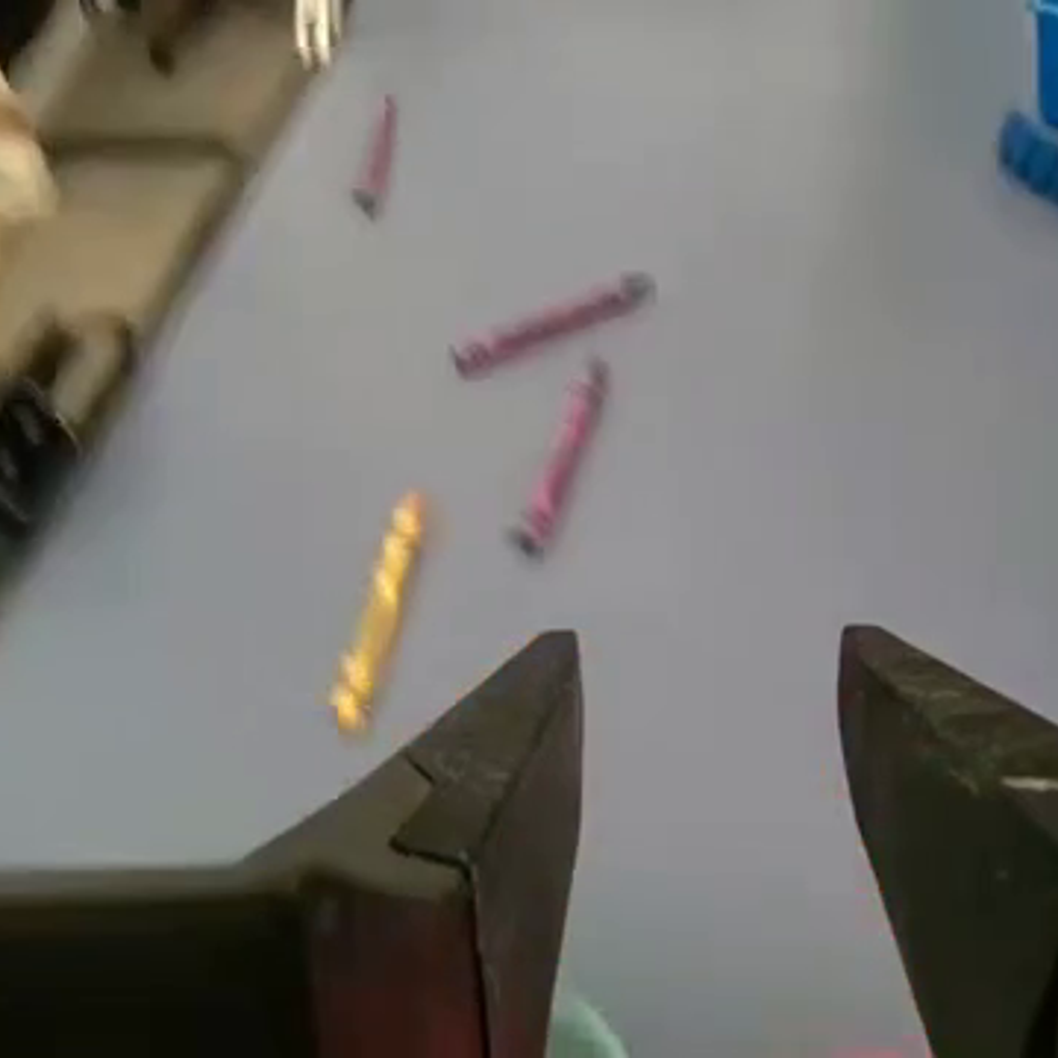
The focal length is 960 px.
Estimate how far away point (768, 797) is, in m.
0.293
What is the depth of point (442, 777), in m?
0.070
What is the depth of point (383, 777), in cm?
6.9
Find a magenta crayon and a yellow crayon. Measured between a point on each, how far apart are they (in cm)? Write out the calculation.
Magenta crayon: pixel (624, 295), depth ≈ 41.5 cm
Yellow crayon: pixel (362, 665), depth ≈ 32.8 cm
Offset across the image ≈ 17.3 cm
Depth offset = 41.5 − 32.8 = 8.7 cm
Total distance = √(offset across the image² + depth offset²) = √(17.3² + 8.7²) = 19.4 cm
